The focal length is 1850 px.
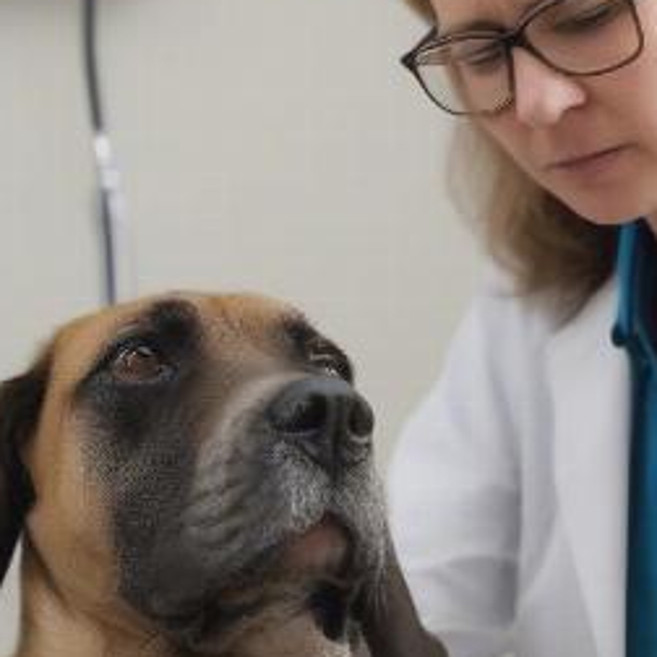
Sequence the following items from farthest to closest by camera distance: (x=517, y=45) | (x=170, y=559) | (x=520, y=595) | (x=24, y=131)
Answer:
(x=24, y=131) > (x=520, y=595) > (x=517, y=45) > (x=170, y=559)

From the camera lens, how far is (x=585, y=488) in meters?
1.24

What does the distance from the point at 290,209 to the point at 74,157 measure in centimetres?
23

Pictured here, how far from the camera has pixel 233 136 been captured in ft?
6.31

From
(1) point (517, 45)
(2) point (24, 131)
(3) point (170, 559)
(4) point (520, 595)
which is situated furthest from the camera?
(2) point (24, 131)

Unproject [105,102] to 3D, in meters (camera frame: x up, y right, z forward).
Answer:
(0.22, -0.22, 1.88)

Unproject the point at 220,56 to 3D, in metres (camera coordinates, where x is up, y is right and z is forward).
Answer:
(0.27, -0.11, 1.91)

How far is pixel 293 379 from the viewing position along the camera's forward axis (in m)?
0.97

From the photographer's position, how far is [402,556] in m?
1.37

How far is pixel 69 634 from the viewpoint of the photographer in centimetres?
105

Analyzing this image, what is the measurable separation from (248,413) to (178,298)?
0.44 ft

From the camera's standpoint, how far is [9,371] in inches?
72.4

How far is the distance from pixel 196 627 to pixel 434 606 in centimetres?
43

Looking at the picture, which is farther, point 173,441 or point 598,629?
point 598,629

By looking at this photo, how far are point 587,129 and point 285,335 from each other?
0.23 metres

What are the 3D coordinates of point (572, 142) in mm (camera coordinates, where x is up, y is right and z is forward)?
(115, 151, 1147)

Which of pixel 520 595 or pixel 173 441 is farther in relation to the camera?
pixel 520 595

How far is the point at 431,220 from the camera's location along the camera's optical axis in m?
2.00

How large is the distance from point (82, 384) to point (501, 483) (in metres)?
0.45

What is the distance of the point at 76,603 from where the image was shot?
3.44 feet

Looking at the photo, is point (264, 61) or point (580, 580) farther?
point (264, 61)

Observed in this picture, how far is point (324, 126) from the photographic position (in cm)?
196

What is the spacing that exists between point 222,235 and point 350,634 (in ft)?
2.96
